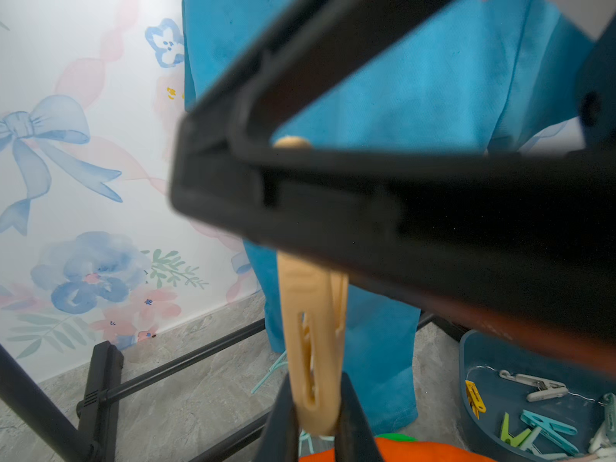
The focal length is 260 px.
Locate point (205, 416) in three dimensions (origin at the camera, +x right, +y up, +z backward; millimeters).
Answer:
(-148, -253, -378)

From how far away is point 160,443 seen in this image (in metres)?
0.353

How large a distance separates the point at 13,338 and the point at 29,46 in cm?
41.4

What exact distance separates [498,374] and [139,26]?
2.383 feet

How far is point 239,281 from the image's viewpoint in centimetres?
60.4

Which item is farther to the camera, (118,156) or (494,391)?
(118,156)

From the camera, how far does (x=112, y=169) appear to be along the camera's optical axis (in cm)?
42.9

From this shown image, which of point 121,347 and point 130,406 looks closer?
point 130,406

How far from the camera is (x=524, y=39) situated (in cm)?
19.0

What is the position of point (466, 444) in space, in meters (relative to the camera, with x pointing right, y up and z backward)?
(0.202, -0.255, -0.318)

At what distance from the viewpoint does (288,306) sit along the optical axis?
70mm

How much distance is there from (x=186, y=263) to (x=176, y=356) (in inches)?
6.35

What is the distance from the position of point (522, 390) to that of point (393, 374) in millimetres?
201

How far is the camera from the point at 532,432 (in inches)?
12.10

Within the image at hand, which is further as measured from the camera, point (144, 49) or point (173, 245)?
point (173, 245)

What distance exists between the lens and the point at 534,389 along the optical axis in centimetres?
36.1

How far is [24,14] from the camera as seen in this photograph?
1.110 ft

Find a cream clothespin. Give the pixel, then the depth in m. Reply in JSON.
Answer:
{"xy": [313, 340], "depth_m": 0.071}
